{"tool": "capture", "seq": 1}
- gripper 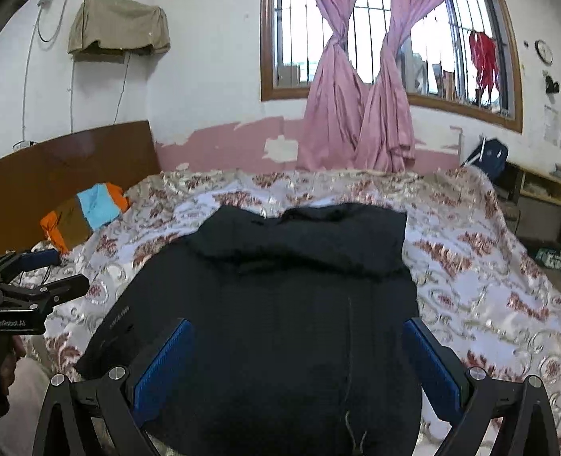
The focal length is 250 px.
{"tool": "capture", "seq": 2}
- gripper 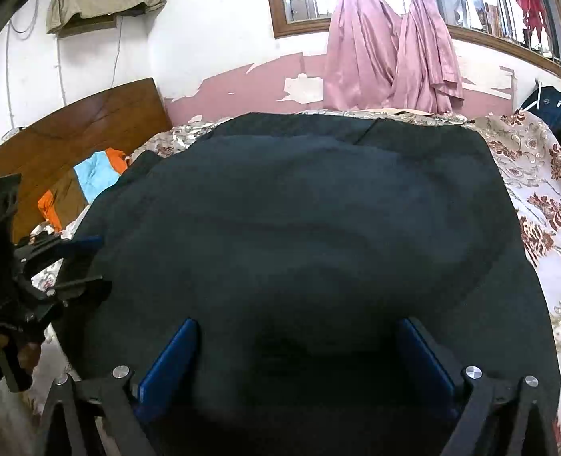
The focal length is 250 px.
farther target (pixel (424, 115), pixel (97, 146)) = pixel (97, 146)
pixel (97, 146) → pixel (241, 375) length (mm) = 1407
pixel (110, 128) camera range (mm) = 1057
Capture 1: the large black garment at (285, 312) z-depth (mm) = 335
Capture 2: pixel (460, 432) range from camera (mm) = 31
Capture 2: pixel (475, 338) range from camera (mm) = 79
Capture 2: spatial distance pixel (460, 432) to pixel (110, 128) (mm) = 1559
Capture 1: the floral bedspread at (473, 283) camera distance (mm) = 452
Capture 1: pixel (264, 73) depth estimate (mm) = 1317
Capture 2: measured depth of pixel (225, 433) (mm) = 70
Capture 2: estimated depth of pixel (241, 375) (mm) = 91
